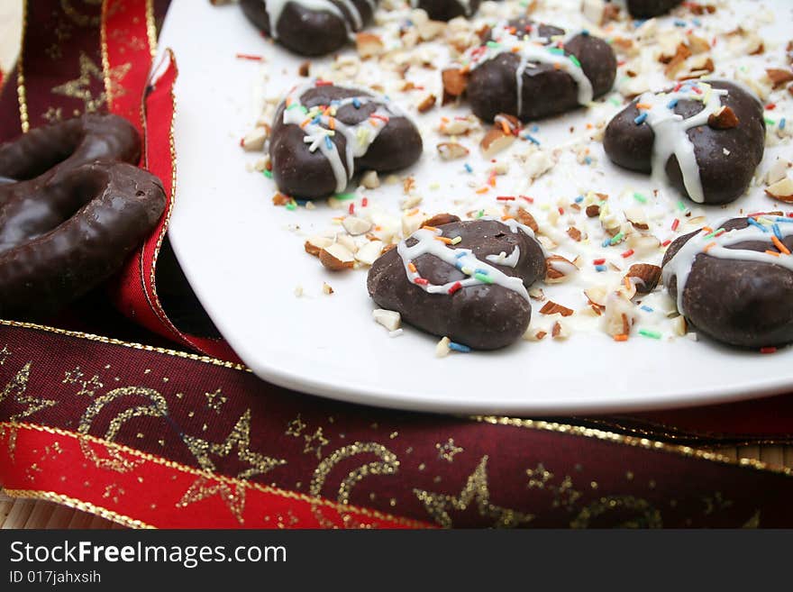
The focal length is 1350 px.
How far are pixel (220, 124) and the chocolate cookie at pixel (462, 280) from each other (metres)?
I get 0.122 metres.
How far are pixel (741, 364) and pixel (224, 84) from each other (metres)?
I get 0.201 metres.
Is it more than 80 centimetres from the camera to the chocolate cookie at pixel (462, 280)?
nope
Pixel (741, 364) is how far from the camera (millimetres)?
I'd say 325 millimetres.
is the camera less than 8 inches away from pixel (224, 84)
nope
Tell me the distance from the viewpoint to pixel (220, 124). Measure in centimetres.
I'd estimate 42.4 centimetres.
